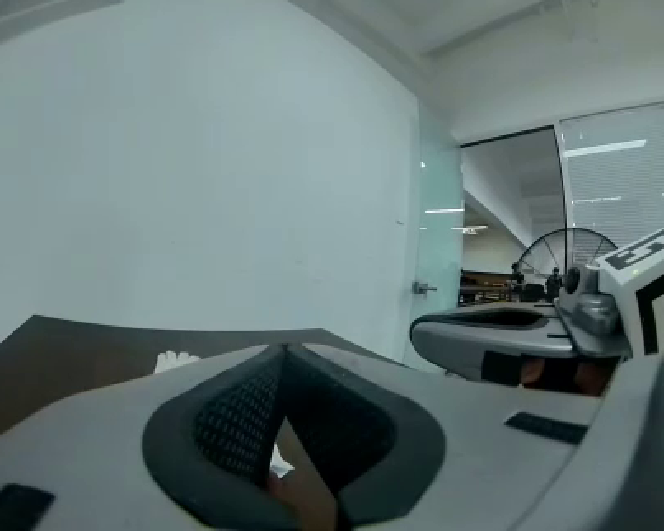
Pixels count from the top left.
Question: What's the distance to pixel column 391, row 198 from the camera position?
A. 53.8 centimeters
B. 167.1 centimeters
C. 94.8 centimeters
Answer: B. 167.1 centimeters

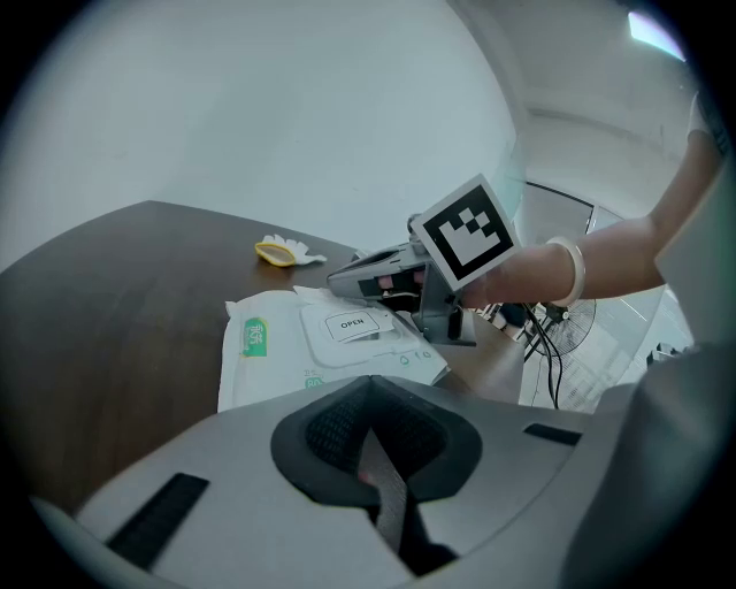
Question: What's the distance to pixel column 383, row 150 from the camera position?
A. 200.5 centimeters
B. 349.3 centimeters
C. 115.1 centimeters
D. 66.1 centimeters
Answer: D. 66.1 centimeters

